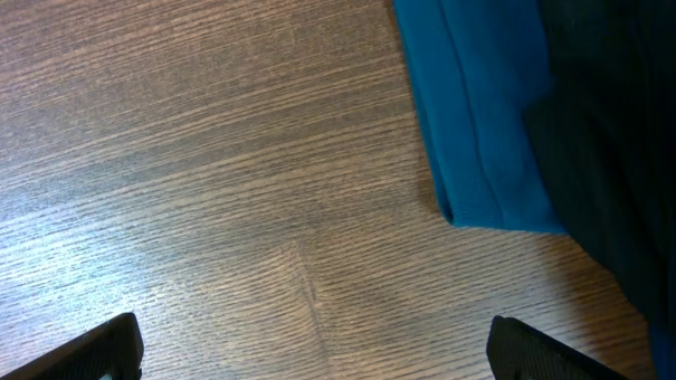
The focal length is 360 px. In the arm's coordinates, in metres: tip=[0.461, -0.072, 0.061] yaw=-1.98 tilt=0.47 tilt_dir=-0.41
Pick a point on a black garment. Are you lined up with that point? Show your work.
Black garment: at (606, 124)
Where the gripper would land: (322, 283)
Offset right in the image ≈ 0.108 m
Offset up in the image ≈ 0.066 m
Image right, in the arm's axes = (cos(yaw), sin(yaw)) = (cos(-1.98), sin(-1.98)) = (-0.398, -0.917)
Image up, in the arm's axes = (-sin(yaw), cos(yaw)) = (0.917, -0.398)
Move = offset right × image right + offset up × image up = 0.108 × (-0.398, -0.917) + 0.066 × (0.917, -0.398) = (0.018, -0.125) m
Target = tip + move = (0.461, -0.072) + (0.018, -0.125) = (0.479, -0.197) m
Length of the move = √(0.018² + (-0.125)²) = 0.126 m
Lined up (within 0.02 m)? 0.126 ≥ 0.02, so no
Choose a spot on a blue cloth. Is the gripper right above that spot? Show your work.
Blue cloth: at (474, 39)
Where the gripper would land: (322, 283)
Offset right in the image ≈ 0.065 m
Offset up in the image ≈ 0.108 m
Image right, in the arm's axes = (cos(yaw), sin(yaw)) = (cos(-1.98), sin(-1.98)) = (-0.398, -0.917)
Image up, in the arm's axes = (-sin(yaw), cos(yaw)) = (0.917, -0.398)
Move = offset right × image right + offset up × image up = 0.065 × (-0.398, -0.917) + 0.108 × (0.917, -0.398) = (0.073, -0.103) m
Target = tip + move = (0.461, -0.072) + (0.073, -0.103) = (0.534, -0.175) m
Length of the move = √(0.073² + (-0.103)²) = 0.126 m
Lined up (within 0.02 m)? 0.126 ≥ 0.02, so no
